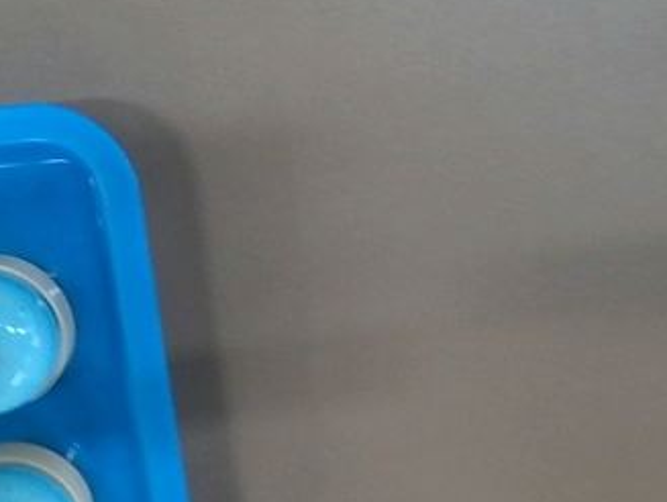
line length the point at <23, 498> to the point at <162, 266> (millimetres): 111
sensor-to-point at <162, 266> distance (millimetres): 332
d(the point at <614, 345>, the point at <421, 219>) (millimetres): 103
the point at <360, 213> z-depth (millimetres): 328
